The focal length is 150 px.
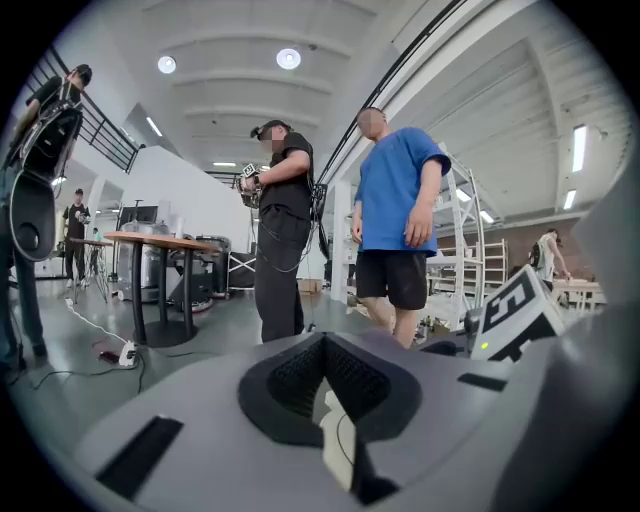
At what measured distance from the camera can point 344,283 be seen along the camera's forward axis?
104.63 inches

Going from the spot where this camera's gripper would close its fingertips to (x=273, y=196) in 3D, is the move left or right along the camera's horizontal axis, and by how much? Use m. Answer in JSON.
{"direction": "left", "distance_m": 0.286}

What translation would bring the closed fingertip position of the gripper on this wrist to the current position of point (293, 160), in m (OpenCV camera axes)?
(-0.161, -0.583, 0.621)

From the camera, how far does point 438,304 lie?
3.908ft

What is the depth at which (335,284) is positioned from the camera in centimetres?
274.3

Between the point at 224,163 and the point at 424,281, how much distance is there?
893.2 centimetres

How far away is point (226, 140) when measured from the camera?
479.6cm

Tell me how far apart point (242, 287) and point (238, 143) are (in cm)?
652.5

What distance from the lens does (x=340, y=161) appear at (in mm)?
2641

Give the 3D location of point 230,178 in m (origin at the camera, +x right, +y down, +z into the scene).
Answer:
(-3.298, -2.867, 4.608)

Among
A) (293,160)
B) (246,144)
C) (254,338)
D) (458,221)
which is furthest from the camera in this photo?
(246,144)

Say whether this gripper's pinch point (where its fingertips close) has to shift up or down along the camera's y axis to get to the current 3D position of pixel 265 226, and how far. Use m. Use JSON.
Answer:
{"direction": "up", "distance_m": 0.228}

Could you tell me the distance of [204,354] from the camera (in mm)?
750

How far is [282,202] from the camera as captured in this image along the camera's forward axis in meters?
0.806

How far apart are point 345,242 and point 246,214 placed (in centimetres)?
228.7

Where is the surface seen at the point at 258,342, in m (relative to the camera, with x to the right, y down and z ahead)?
(-0.505, 0.683, 1.063)

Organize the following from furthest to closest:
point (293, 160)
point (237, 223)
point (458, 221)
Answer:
point (237, 223), point (458, 221), point (293, 160)

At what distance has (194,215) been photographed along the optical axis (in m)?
2.702

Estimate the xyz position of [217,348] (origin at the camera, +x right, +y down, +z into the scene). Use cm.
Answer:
(-75.1, 65.9, 86.2)

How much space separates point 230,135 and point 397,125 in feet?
21.614

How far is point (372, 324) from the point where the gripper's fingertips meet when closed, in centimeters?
170.3

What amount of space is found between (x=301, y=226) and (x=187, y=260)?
96.8cm

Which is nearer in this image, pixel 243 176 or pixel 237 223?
pixel 243 176

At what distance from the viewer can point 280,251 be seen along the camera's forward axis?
0.797 metres

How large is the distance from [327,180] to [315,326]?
319.9cm

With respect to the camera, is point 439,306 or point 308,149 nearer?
point 308,149
